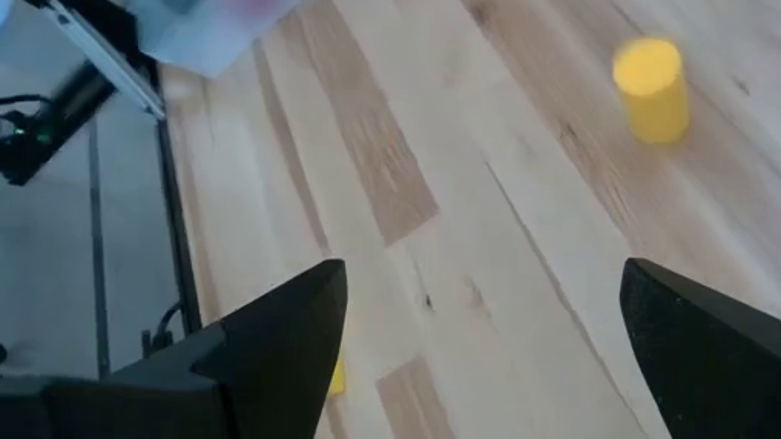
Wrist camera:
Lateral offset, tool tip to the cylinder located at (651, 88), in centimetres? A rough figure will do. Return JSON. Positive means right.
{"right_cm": 9}

